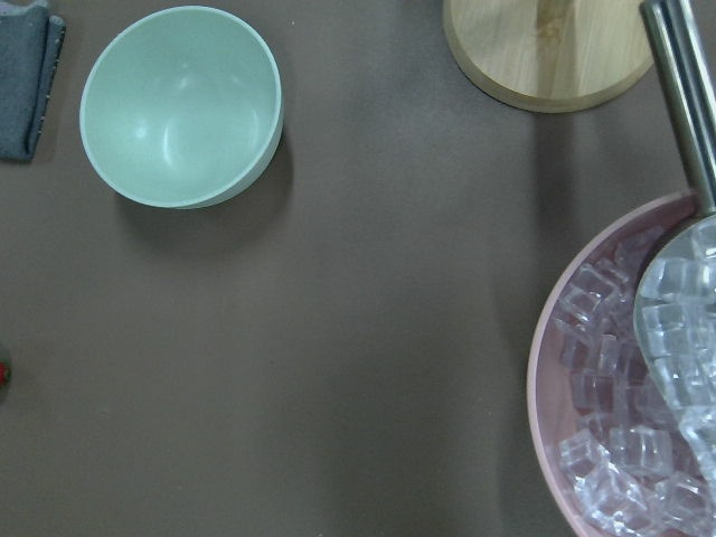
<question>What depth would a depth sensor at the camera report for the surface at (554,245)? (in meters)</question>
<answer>0.340 metres</answer>
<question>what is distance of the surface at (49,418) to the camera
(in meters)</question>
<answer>0.372 metres</answer>
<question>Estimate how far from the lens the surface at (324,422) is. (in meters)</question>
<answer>0.345 metres</answer>
